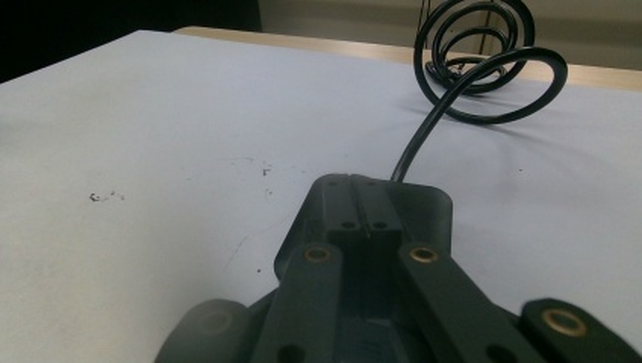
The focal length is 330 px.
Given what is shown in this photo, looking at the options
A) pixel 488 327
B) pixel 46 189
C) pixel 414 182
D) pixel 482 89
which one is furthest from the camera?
pixel 482 89

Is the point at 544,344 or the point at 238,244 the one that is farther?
the point at 238,244

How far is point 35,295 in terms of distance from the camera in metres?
0.18

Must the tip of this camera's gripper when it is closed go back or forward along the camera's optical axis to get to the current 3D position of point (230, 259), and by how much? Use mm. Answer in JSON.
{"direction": "forward", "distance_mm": 78}

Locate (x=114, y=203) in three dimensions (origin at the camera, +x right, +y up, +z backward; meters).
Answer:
(-0.150, -0.016, -0.238)

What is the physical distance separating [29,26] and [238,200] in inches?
33.13

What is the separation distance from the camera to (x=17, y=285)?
0.631ft

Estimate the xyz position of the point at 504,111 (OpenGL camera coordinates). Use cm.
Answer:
(15.7, 6.0, -27.8)

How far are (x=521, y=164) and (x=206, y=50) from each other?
0.41 meters

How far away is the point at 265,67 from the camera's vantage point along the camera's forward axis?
395mm

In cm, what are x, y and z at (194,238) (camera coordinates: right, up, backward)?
(-7.9, -3.6, -20.6)

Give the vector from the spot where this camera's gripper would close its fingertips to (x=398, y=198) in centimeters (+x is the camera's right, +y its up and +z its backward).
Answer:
(1.9, 0.0, -0.4)

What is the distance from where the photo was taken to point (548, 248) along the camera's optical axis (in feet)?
0.58

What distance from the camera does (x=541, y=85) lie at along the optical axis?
304 millimetres

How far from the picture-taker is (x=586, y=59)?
109.1 centimetres

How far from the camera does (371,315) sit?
8.4 centimetres

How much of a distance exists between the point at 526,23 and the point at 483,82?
67mm

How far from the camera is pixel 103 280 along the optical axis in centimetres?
18.8

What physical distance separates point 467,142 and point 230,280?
19.4 centimetres

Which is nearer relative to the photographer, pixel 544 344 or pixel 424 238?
pixel 544 344

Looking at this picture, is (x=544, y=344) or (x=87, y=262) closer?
(x=544, y=344)

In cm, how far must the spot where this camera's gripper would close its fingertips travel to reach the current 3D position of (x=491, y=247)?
11.3

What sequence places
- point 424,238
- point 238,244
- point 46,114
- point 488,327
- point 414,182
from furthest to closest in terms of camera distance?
point 46,114 → point 414,182 → point 238,244 → point 424,238 → point 488,327

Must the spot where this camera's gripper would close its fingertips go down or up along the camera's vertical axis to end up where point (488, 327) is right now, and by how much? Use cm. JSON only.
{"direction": "down", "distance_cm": 1.7}

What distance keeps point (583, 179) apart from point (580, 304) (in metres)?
0.10

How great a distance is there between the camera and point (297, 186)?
232 millimetres

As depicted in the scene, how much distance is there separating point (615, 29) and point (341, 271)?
1394 millimetres
